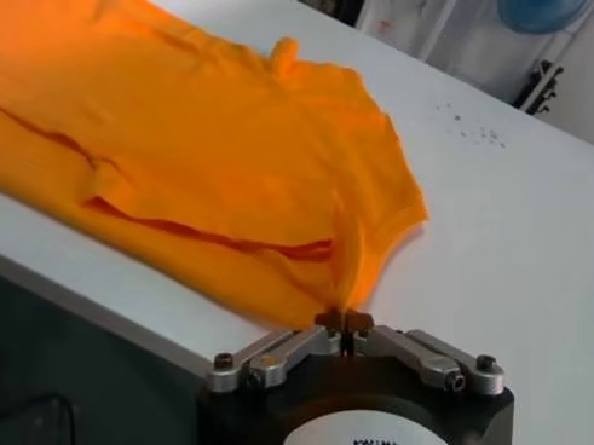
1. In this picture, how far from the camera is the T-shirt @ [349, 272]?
Looks like 10.2 inches.
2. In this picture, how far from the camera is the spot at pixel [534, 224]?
Looks like 15.7 inches.
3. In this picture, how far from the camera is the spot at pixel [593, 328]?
Looks like 12.4 inches.
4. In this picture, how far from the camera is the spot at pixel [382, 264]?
Looks like 11.4 inches.
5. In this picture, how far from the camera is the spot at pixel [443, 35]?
Looks like 64.7 inches.
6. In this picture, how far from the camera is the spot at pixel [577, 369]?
Looks like 10.9 inches.
